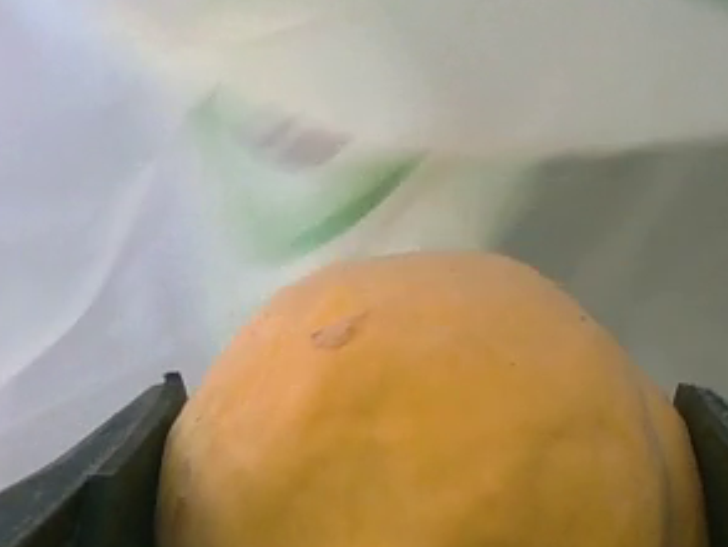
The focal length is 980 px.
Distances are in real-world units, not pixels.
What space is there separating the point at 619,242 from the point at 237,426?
0.112 m

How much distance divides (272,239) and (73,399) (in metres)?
0.068

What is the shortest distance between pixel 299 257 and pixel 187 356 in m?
0.038

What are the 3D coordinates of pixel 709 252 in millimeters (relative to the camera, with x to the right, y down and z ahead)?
(70, -4, 191)

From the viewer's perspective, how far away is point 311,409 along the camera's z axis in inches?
4.13

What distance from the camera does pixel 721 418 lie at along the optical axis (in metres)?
0.118

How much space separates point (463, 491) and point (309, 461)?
0.016 m

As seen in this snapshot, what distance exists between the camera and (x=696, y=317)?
193 mm

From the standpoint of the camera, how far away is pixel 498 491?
9.8cm

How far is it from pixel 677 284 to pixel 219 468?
0.391 ft

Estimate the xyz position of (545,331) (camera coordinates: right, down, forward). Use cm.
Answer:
(2.1, 0.7, 11.2)

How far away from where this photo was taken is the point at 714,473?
11.0 centimetres

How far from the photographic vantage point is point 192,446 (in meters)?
0.114

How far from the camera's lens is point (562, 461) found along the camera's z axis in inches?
3.98

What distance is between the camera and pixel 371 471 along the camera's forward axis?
0.100 metres

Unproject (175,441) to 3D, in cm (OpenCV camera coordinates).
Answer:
(-2.2, 2.0, 11.9)

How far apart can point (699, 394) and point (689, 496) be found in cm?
1.9

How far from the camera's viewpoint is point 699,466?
0.381 feet
